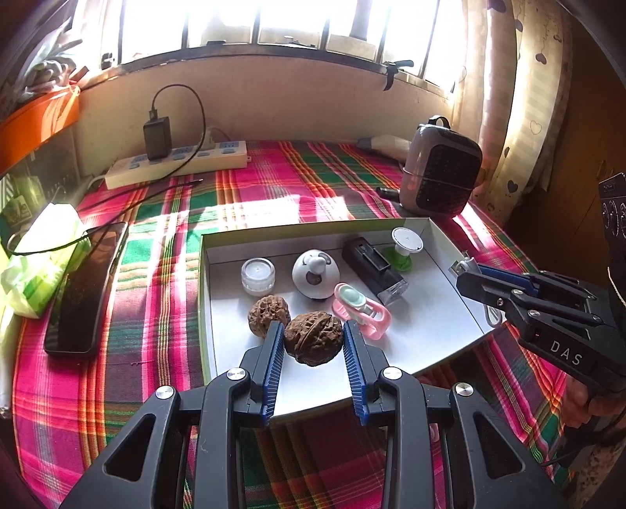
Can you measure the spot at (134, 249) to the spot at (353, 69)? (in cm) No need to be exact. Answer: 52
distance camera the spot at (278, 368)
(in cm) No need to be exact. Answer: 9
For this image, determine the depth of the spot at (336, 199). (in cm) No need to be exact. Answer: 32
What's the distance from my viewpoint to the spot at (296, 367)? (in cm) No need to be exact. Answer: 15
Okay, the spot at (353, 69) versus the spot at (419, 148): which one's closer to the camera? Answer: spot at (419, 148)
